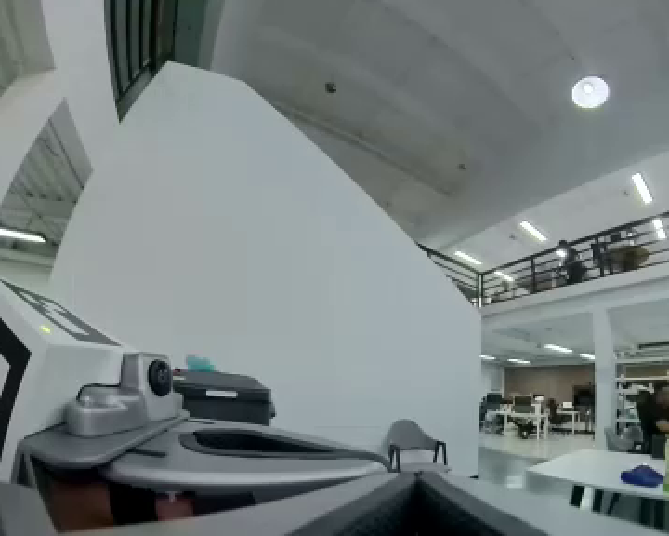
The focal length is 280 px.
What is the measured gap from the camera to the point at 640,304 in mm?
2298

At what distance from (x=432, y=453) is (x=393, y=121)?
5318 millimetres

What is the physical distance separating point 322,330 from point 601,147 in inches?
206.44

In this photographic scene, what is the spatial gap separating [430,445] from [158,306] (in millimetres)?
2349

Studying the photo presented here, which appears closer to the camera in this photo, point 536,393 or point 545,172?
point 545,172

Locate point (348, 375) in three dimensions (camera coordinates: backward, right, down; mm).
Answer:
(-2148, 86, 843)

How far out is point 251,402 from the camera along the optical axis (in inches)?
49.51

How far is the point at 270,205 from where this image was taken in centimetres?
229.6

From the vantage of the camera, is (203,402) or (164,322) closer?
(203,402)

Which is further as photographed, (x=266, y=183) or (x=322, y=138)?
(x=322, y=138)

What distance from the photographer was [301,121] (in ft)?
17.538

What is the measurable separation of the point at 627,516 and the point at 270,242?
367.3 centimetres

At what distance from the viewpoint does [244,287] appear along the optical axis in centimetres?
203.1

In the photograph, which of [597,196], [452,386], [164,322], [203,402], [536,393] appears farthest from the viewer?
[536,393]

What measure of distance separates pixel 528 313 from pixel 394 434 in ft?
10.988

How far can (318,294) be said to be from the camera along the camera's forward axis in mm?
2257

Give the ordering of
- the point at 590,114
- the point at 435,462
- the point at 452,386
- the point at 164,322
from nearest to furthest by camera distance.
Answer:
the point at 164,322
the point at 435,462
the point at 452,386
the point at 590,114

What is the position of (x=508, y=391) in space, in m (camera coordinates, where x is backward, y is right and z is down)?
(-5.570, 4.240, 2.991)

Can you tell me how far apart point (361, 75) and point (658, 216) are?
5.104m

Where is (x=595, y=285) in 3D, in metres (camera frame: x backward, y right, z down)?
(-2.883, 3.610, 0.056)

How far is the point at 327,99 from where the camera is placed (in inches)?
193.03

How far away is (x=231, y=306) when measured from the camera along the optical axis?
6.415 ft

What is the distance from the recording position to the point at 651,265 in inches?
95.84
